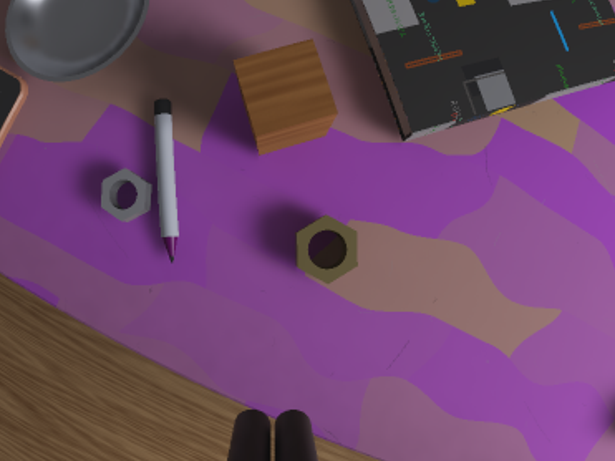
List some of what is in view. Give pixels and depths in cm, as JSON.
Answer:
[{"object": "pen", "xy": [166, 174], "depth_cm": 25.9}, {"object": "block", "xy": [285, 95], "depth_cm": 21.9}, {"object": "book", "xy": [481, 19], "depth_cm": 26.0}, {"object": "nut", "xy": [347, 249], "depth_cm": 25.9}, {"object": "bowl", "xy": [77, 10], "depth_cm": 26.1}]

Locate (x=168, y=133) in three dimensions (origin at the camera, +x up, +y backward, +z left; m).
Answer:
(0.054, -0.260, 0.077)

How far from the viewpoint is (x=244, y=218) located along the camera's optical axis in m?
0.272

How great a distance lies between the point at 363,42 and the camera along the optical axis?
0.910ft

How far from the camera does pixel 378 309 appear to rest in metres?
0.277

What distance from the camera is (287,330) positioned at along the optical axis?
273mm

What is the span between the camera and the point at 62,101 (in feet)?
0.867

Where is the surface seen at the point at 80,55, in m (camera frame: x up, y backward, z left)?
(0.106, -0.261, 0.138)

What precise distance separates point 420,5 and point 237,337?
218 millimetres

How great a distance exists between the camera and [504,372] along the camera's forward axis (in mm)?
283

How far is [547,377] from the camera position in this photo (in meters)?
0.285

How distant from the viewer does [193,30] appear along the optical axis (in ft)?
0.887
